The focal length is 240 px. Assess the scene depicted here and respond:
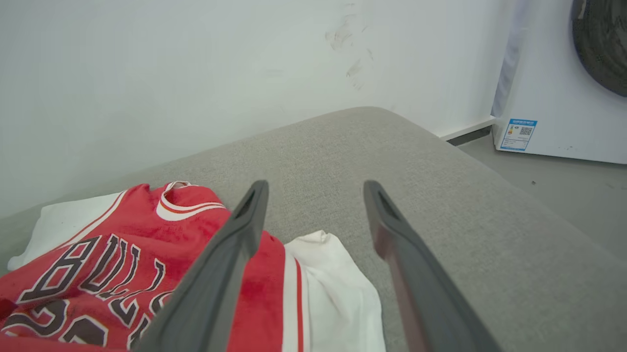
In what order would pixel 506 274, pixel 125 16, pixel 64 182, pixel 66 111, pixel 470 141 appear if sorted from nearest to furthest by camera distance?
pixel 506 274 → pixel 125 16 → pixel 66 111 → pixel 64 182 → pixel 470 141

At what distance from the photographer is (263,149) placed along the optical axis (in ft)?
1.271

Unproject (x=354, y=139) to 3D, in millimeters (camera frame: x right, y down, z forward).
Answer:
(64, -53, 364)

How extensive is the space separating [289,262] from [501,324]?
15.6cm

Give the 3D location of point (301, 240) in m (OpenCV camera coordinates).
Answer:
(-0.010, 0.063, 0.225)

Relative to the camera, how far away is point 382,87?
2.175 feet

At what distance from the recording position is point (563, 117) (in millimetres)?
640

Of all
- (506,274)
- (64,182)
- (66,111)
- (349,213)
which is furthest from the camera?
(64,182)

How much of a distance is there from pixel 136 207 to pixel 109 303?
13.5 cm

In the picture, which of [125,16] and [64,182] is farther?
[64,182]

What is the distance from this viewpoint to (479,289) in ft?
0.583

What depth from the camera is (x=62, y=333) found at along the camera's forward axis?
18.2 centimetres

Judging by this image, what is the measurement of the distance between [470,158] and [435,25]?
1.645ft

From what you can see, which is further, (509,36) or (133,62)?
(509,36)

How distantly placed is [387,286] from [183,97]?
1.837 feet

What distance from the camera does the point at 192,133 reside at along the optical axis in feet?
1.908

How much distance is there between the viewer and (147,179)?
38.3 centimetres

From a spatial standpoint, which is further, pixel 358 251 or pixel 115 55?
pixel 115 55

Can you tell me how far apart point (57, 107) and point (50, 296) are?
19.03 inches

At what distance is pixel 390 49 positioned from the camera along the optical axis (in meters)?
0.615

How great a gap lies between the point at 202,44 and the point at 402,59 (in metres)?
0.498

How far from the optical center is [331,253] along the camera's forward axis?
20.5 centimetres

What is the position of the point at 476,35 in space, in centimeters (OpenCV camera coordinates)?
(46.8, -39.6, 66.2)
